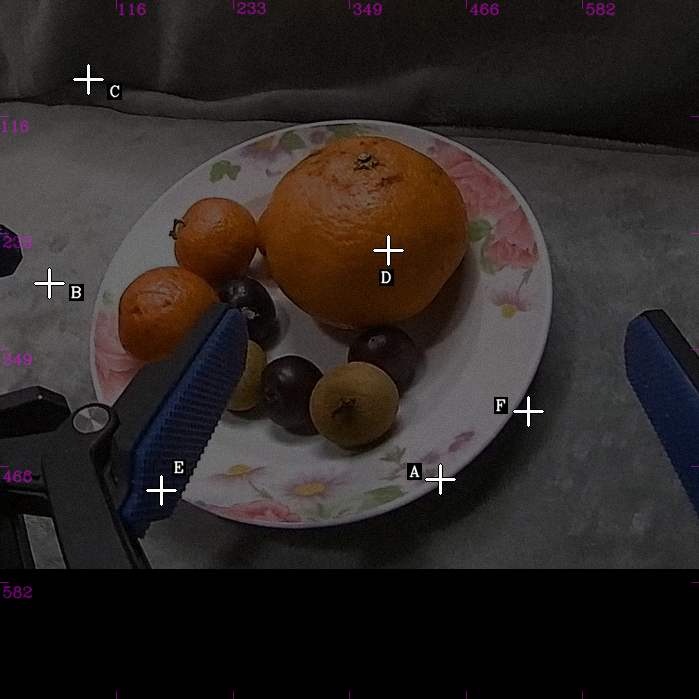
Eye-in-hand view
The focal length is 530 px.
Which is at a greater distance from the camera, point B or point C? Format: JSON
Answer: {"result": "point C"}
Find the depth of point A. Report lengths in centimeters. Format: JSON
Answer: {"result_cm": 13.8}
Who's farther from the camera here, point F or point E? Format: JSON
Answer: {"result": "point F"}
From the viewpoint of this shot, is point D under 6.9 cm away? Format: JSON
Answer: {"result": false}
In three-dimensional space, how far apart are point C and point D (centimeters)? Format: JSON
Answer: {"result_cm": 34.4}
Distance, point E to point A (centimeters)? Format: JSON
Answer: {"result_cm": 8.2}
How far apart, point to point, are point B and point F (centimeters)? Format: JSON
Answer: {"result_cm": 25.0}
